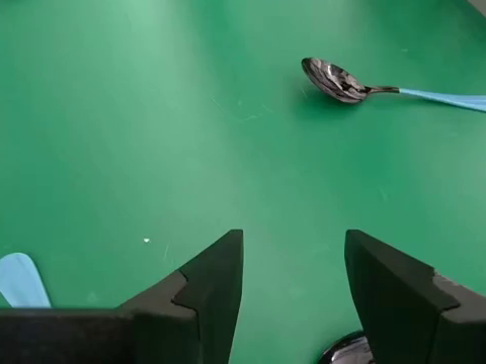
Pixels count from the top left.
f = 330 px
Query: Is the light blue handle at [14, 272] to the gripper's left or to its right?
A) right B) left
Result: B) left
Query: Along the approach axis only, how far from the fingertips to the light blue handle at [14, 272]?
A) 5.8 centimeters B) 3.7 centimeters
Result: A) 5.8 centimeters
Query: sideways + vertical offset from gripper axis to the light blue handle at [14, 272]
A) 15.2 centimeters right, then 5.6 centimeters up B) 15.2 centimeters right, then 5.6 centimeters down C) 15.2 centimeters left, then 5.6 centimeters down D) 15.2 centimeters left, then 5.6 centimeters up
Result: C) 15.2 centimeters left, then 5.6 centimeters down
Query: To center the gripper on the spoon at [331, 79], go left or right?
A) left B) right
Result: B) right
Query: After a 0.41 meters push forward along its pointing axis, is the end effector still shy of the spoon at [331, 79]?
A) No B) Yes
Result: A) No
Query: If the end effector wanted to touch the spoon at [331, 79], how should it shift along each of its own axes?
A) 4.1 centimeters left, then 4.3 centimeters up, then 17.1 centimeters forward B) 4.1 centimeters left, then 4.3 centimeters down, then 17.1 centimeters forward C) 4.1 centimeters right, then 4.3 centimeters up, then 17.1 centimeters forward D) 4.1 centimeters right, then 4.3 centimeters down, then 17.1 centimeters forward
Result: C) 4.1 centimeters right, then 4.3 centimeters up, then 17.1 centimeters forward
